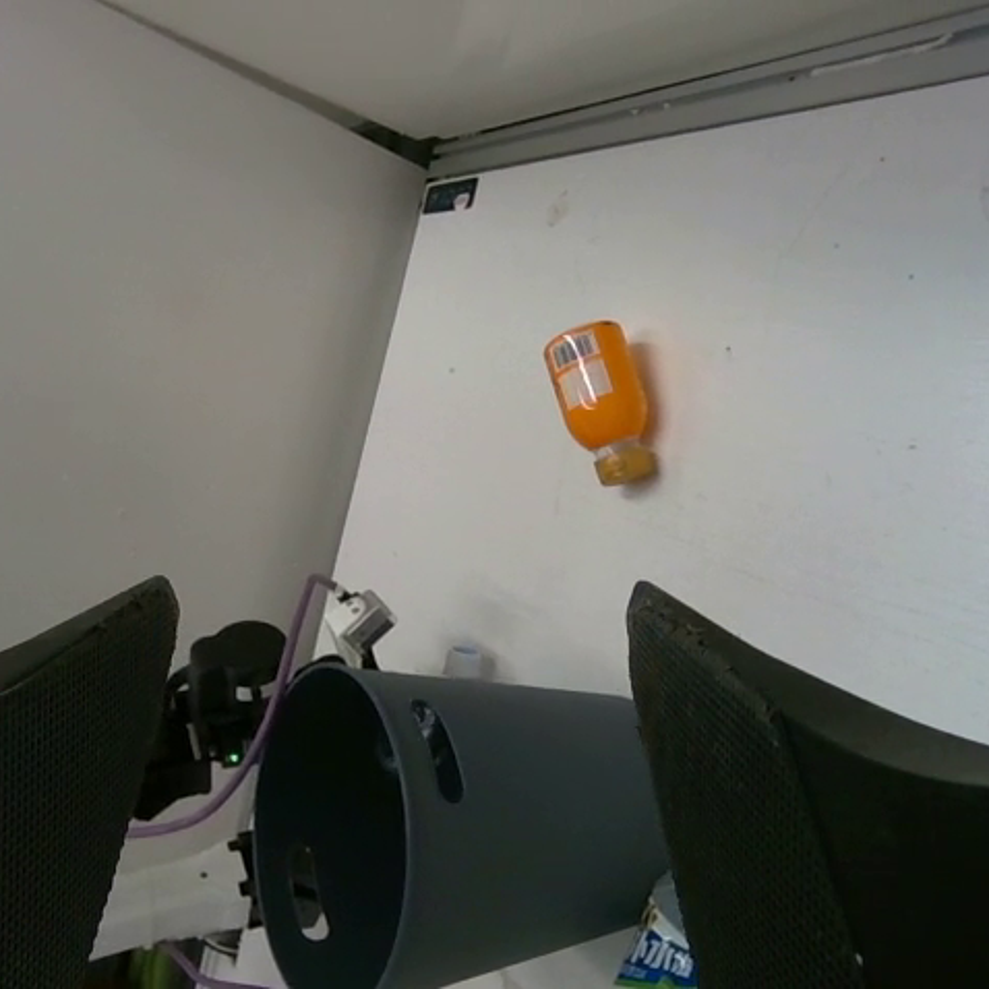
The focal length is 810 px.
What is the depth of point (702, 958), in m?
0.107
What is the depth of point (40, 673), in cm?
9.7
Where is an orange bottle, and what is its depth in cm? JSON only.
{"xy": [588, 358], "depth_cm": 60.1}
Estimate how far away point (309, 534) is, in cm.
109.5
